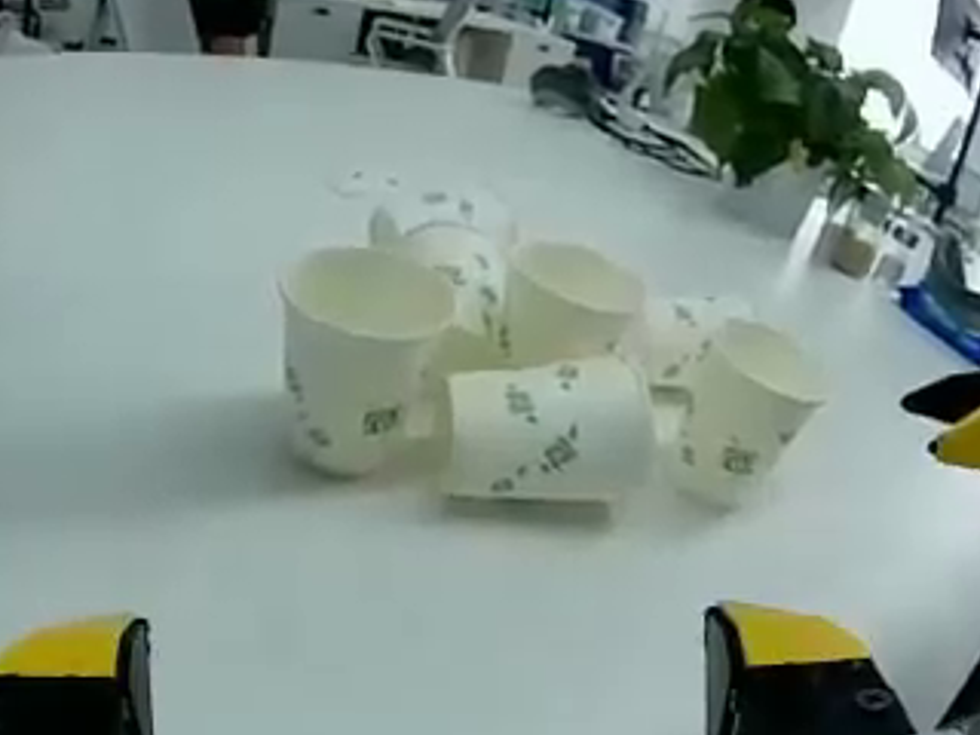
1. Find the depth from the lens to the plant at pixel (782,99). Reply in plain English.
In camera coordinates, the plant at pixel (782,99) has a depth of 69.8 centimetres.
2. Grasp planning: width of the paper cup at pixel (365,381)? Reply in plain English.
To fit around the paper cup at pixel (365,381), the fingers should spread 5.7 centimetres.
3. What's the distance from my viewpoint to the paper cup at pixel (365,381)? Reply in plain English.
Seen from the camera, the paper cup at pixel (365,381) lies at a depth of 24.9 centimetres.
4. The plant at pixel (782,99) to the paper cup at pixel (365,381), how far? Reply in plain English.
The distance of the plant at pixel (782,99) from the paper cup at pixel (365,381) is about 72.5 centimetres.
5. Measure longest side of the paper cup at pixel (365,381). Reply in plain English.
The longest visible dimension of the paper cup at pixel (365,381) is 9.6 centimetres.
